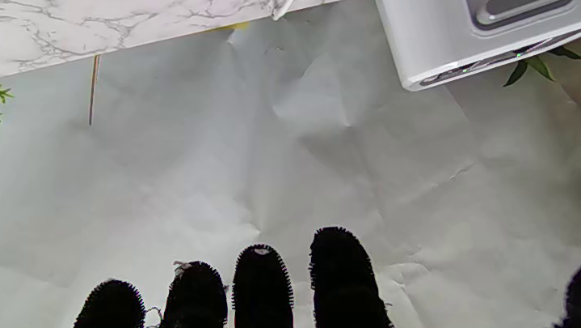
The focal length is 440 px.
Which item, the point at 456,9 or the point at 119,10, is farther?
the point at 119,10

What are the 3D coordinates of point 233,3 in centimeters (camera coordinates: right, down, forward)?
(-7.1, -19.4, 54.3)

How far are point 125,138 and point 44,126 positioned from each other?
5.18 inches

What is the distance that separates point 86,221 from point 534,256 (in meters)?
0.906

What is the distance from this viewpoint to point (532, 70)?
1048mm

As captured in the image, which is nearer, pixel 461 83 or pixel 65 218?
pixel 65 218

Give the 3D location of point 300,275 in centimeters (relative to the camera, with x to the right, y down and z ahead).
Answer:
(1.9, 23.3, 91.6)

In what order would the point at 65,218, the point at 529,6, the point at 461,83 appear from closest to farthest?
the point at 529,6 → the point at 65,218 → the point at 461,83

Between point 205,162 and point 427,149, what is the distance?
19.16 inches

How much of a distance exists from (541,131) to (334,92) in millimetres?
482

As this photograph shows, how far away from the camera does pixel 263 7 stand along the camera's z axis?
592 mm

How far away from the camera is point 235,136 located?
914mm

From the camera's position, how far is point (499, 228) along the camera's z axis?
95.6 centimetres

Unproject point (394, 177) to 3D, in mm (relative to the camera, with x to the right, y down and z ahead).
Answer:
(226, 31, 972)

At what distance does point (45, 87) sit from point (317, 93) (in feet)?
1.784

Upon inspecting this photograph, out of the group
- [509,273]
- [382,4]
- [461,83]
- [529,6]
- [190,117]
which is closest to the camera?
[529,6]

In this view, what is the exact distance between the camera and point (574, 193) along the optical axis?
1025mm

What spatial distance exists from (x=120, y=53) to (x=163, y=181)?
0.241m

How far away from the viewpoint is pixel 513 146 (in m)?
1.002

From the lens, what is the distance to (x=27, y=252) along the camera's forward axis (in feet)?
2.296

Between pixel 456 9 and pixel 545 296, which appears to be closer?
pixel 456 9

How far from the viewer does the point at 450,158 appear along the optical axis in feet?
3.223

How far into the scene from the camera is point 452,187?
3.174ft
